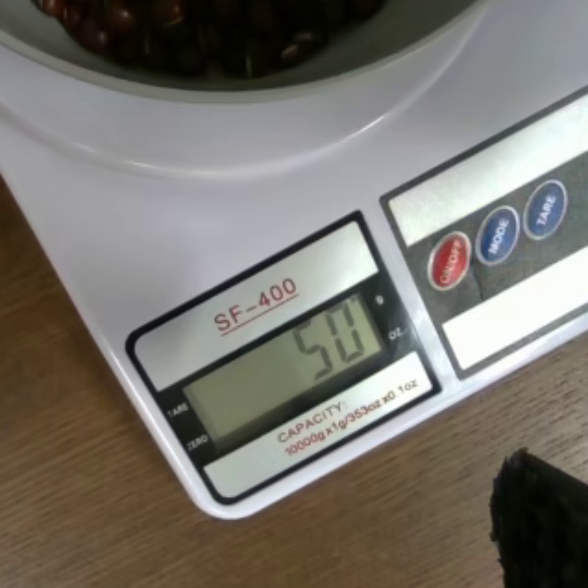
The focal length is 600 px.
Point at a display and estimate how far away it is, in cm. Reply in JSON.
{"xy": [315, 352], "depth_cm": 15.7}
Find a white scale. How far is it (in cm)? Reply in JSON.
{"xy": [335, 248], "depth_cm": 15.2}
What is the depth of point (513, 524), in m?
0.09
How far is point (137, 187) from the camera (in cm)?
14.6
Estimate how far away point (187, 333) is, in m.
0.15
